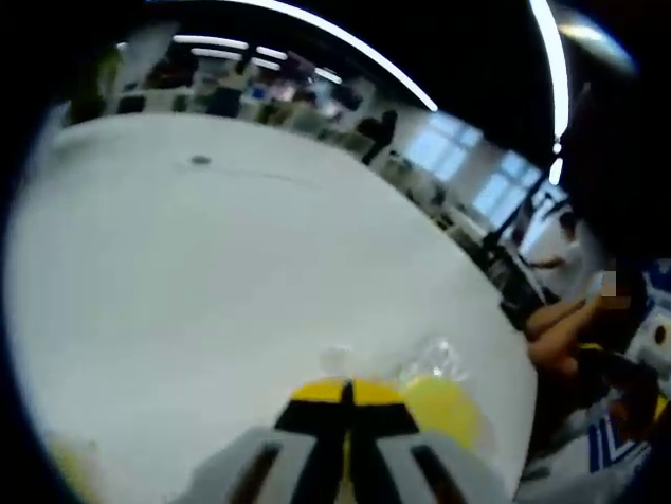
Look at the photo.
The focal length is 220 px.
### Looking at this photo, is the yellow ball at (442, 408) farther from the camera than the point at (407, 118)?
no

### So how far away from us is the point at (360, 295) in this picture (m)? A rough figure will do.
0.22 m, roughly.

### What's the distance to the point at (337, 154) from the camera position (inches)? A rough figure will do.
The depth is 35 in.

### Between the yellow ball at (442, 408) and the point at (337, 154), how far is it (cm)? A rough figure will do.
Approximately 94 cm.

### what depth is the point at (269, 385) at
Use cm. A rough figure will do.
Somewhere near 11 cm.

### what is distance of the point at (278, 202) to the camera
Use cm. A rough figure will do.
Estimated at 29 cm.

